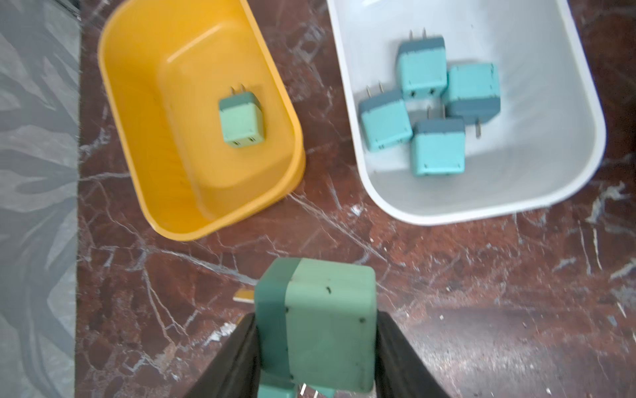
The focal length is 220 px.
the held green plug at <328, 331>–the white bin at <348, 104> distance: 154 mm
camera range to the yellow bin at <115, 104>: 221 mm
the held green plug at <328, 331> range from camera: 77 mm
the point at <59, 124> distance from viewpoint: 348 mm
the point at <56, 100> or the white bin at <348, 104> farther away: the point at <56, 100>
